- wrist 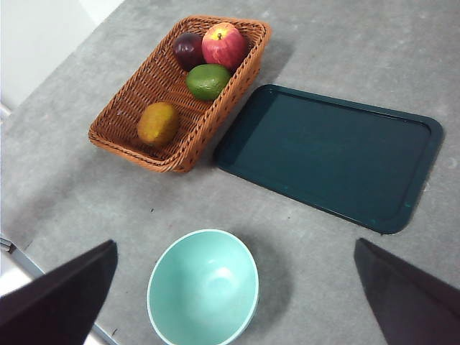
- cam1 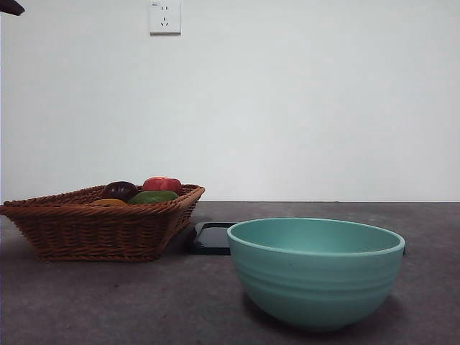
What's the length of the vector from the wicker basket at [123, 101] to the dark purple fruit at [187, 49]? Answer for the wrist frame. 13.5 centimeters
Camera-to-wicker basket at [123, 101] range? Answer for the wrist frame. 52.9 centimeters
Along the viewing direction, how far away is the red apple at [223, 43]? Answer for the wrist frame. 48.9 centimeters
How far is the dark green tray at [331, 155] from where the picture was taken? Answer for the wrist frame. 41.9 centimeters
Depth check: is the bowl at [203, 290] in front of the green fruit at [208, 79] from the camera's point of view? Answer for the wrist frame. Yes
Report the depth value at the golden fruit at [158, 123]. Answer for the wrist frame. 47.7 centimeters
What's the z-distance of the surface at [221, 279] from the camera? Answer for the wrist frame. 37.8 centimeters
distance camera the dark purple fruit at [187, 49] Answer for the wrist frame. 52.6 centimeters
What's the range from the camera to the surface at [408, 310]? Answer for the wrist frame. 9.0 centimeters
